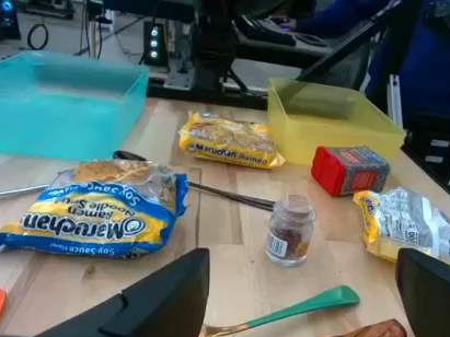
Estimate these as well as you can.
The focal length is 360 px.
> Is it false that the packet at (x=107, y=209) sits left of the photo's centre?
no
> Is the packet at (x=107, y=209) lost if only the left half of the frame is kept?
no
